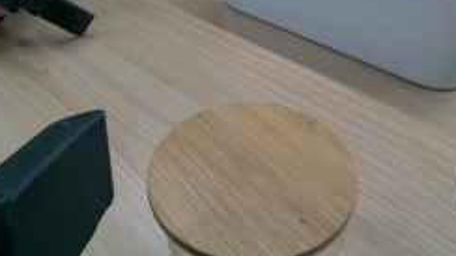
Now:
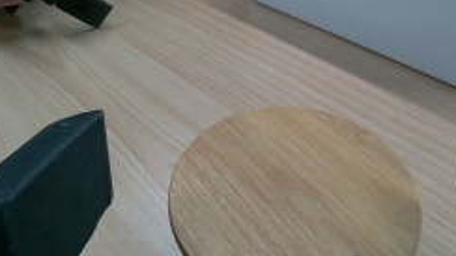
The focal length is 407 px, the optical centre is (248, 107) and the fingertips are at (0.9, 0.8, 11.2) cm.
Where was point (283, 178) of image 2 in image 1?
[244, 161]
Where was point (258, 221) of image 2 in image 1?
[222, 195]
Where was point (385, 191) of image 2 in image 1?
[329, 168]
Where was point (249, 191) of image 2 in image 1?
[215, 172]
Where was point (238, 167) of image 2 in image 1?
[206, 153]
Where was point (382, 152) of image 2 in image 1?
[329, 137]
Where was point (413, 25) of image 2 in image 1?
[375, 28]
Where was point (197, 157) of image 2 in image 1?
[171, 147]
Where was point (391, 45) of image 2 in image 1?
[358, 47]
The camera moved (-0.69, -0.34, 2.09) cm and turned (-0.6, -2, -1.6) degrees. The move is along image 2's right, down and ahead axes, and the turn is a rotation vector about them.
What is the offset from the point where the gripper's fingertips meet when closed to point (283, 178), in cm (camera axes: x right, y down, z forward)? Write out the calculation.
Same point in image 1: (244, 161)
Lens distortion: small
With the camera's turn undone = (244, 161) rotated by (0.6, 2, 1.6) degrees = (257, 157)
Parallax in x = 257 − 283 = -26 px
Pixels from centre = 257 − 248 = 9 px
Depth = (focal length × move right − pixels from centre × move ahead) ÷ parallax = (407 × (-0.69) − 9 × 2.09) ÷ (-26) = (-280.83 − 18.81) ÷ (-26) = -299.64 ÷ (-26) = 11.5 cm
Right of the camera = (x − centre x) × depth ÷ focal length = (283 − 248) × 11.5 ÷ 407 = 1.0 cm
Down from the camera = (y − centre y) × depth ÷ focal length = (178 − 107) × 11.5 ÷ 407 = 2.0 cm
From the fingertips = (right, down, depth) − fingertips = (1.0, 2.0, 11.5) − (0.9, 0.8, 11.2) = (0.1, 1.2, 0.3) cm
Between the fingers? maybe
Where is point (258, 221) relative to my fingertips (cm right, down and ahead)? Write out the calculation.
Same point in image 1: (222, 195)
Lens distortion: small
With the camera's turn undone = (222, 195) rotated by (0.6, 2, 1.6) degrees = (234, 190)
Parallax in y = 190 − 221 = -31 px
Pixels from centre = 190 − 107 = 83 px
Depth = (focal length × move down − pixels from centre × move ahead) ÷ parallax = (407 × (-0.34) − 83 × 2.09) ÷ (-31) = (-138.38 − 173.47) ÷ (-31) = -311.85 ÷ (-31) = 10.1 cm
Right of the camera = (x − centre x) × depth ÷ focal length = (258 − 248) × 10.1 ÷ 407 = 0.2 cm
Down from the camera = (y − centre y) × depth ÷ focal length = (221 − 107) × 10.1 ÷ 407 = 2.8 cm
From the fingertips = (right, down, depth) − fingertips = (0.2, 2.8, 10.1) − (0.9, 0.8, 11.2) = (-0.7, 2.0, -1.1) cm
Between the fingers? maybe
